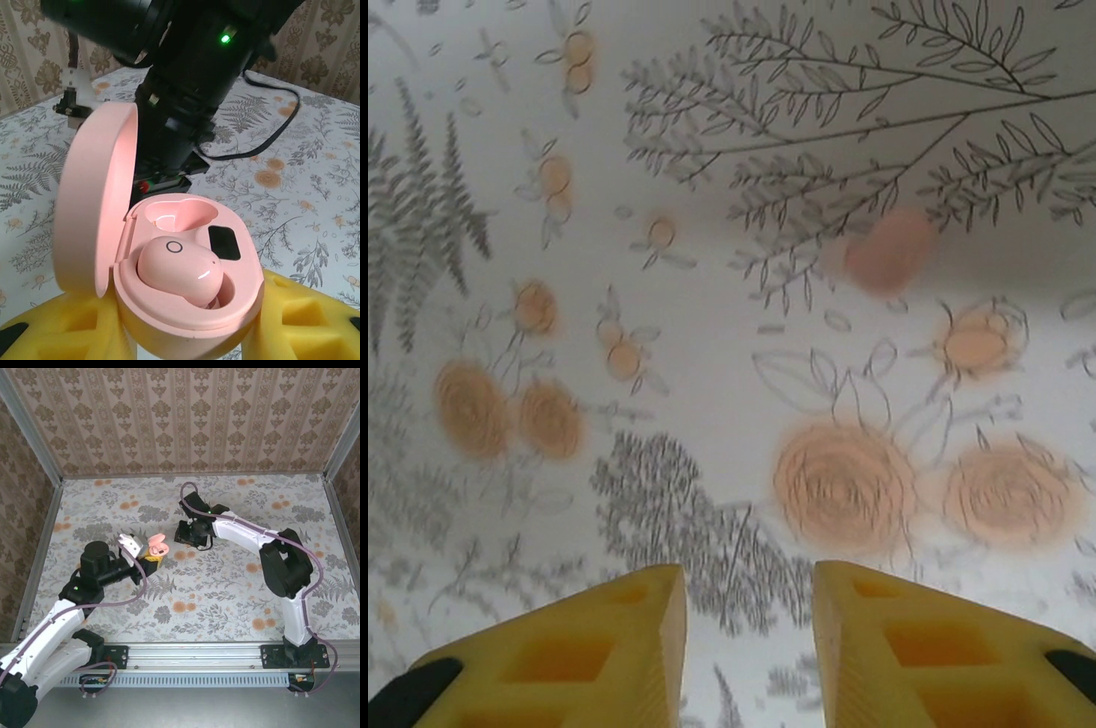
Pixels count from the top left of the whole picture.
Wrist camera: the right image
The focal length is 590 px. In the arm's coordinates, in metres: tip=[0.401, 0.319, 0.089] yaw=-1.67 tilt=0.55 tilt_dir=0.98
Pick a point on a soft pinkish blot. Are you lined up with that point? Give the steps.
Soft pinkish blot: pixel (889, 250)
Spot straight below the gripper: (876, 451)
Gap right in the picture ≈ 0.003 m
Gap up in the picture ≈ 0.052 m
Picture right, in the arm's axes = (cos(yaw), sin(yaw)) = (cos(-1.67), sin(-1.67)) = (-0.099, -0.995)
Picture up, in the arm's axes = (-sin(yaw), cos(yaw)) = (0.995, -0.099)
Move = gap right · picture right + gap up · picture up = 0.003 · (-0.099, -0.995) + 0.052 · (0.995, -0.099) = (0.051, -0.008) m
New position = tip + move = (0.401, 0.319) + (0.051, -0.008) = (0.452, 0.311) m
Length of the move = √(0.051² + (-0.008)²) = 0.052 m
Lined up (within 0.02 m)? 0.052 ≥ 0.02, so no
